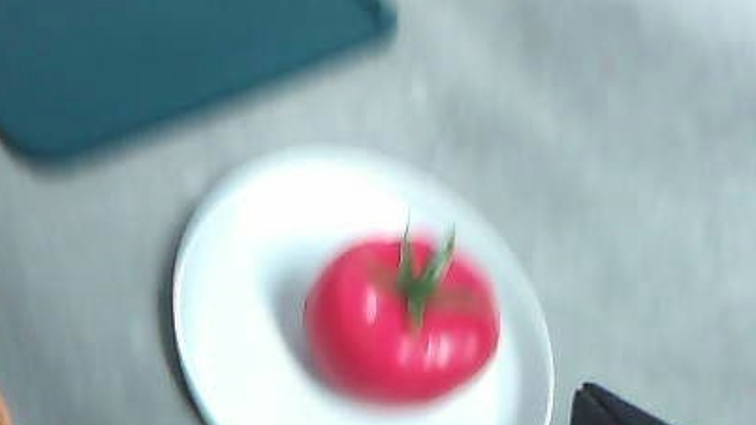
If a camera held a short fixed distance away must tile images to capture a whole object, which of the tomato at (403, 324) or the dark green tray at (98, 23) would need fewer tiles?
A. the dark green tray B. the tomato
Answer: B
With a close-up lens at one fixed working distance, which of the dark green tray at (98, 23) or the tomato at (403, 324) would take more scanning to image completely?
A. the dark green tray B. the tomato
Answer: A
